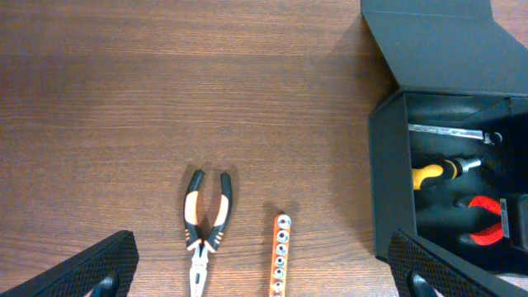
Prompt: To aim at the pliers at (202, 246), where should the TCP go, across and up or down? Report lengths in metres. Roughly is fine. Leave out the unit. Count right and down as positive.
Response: [-0.07, +0.16]

